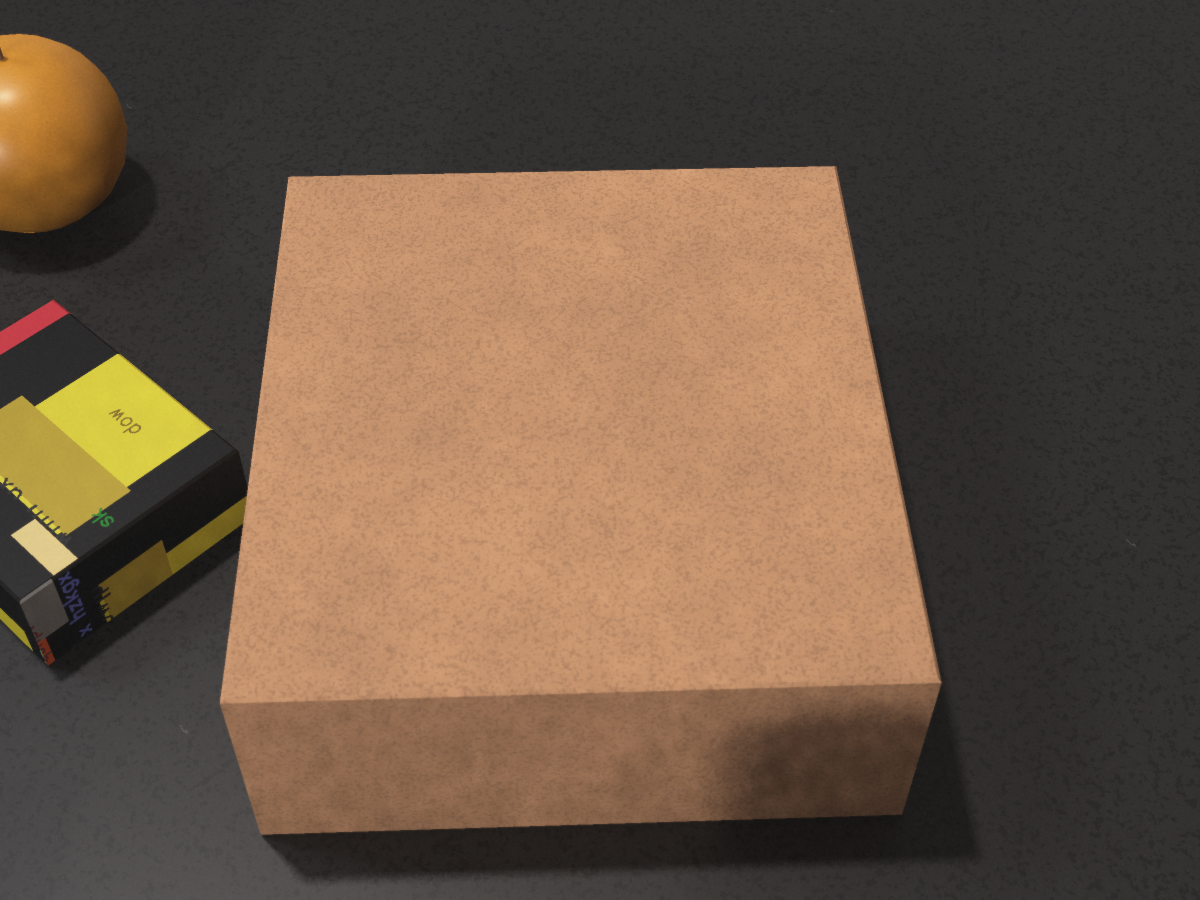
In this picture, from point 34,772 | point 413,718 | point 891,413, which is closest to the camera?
point 413,718

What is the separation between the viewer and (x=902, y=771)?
0.38 m

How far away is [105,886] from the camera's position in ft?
1.27

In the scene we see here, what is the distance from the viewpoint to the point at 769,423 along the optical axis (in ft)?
1.32

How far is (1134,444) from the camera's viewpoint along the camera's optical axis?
478 millimetres

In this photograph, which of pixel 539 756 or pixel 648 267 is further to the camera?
pixel 648 267

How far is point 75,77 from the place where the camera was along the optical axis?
1.654ft

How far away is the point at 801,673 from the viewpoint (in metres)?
0.35

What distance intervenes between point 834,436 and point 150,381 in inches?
7.40

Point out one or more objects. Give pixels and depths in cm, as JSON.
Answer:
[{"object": "box", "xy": [97, 482], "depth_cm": 42.9}]

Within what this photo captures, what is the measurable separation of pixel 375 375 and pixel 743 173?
12.4 cm

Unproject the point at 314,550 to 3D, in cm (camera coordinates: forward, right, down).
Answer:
(37.6, -6.5, 2.3)

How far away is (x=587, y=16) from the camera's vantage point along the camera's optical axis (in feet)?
2.01

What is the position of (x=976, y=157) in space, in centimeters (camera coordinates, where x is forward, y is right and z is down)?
(56.2, 12.8, -10.0)

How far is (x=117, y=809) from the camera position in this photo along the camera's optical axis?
15.71 inches

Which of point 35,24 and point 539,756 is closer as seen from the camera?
point 539,756

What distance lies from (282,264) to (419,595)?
0.380 ft

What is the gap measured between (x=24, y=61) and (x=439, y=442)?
0.673ft
